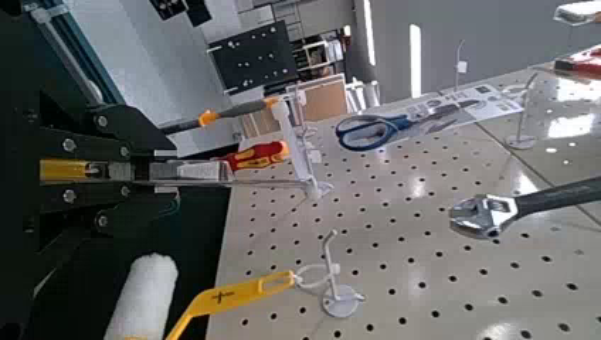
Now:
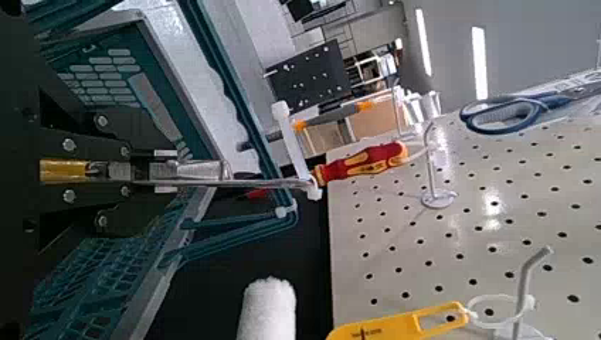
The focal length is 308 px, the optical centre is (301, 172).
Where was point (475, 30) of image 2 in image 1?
[413, 27]
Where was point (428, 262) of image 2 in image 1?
[296, 242]
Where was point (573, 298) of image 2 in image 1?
[383, 266]
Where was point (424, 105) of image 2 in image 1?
[367, 93]
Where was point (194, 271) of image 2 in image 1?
[101, 250]
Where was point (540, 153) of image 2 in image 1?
[401, 155]
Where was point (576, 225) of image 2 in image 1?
[403, 214]
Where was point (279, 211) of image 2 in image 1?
hidden
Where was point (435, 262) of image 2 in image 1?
[301, 242]
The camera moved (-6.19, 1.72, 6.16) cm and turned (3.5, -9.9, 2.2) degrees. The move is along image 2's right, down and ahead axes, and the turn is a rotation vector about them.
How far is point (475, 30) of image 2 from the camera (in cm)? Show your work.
Same point in image 1: (413, 27)
Lens distortion: small
With the camera's turn undone = (413, 27) rotated by (-3.5, 9.9, -2.2) degrees = (468, 33)
Shift in x = 468 − 475 = -7 px, too small to triangulate
Estimated depth ≈ 353.5 cm
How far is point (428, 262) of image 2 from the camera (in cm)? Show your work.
Same point in image 1: (296, 242)
Lens distortion: small
With the camera's turn undone = (296, 242) rotated by (-3.5, 9.9, -2.2) degrees = (353, 262)
Shift in x = 353 − 428 = -75 px
Pixels from centre = 353 − 301 = 52 px
Depth = (focal length × move right − pixels from centre × move ahead) / shift = (308 × (-6.19) − 52 × 6.16) / (-75) = (-1906.52 − 320.32) / (-75) = -2226.84 / (-75) = 29.7 cm
